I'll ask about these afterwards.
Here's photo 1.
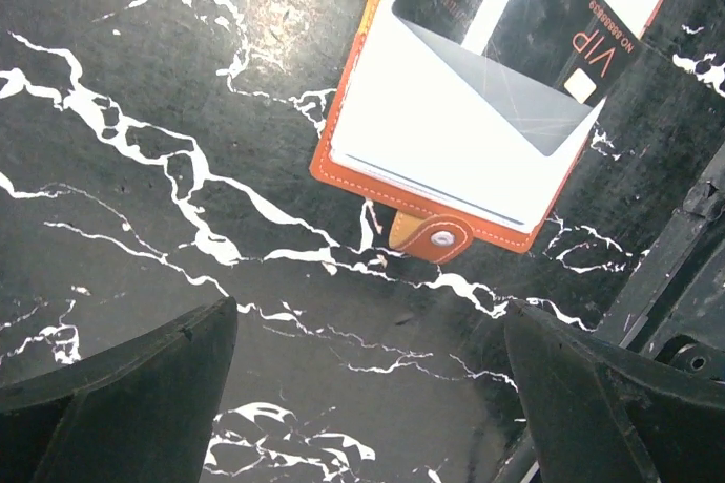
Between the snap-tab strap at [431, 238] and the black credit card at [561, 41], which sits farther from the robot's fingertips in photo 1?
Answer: the black credit card
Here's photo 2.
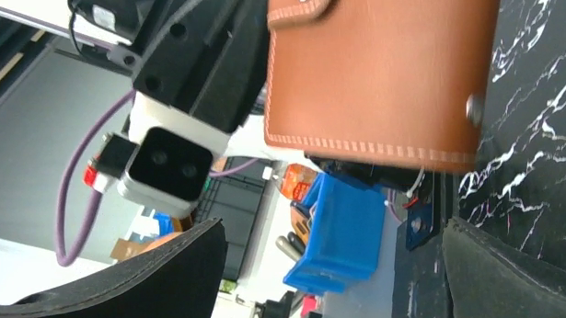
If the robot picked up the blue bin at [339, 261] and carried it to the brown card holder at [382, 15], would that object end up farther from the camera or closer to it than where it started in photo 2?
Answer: closer
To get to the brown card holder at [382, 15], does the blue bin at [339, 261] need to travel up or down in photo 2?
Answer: up
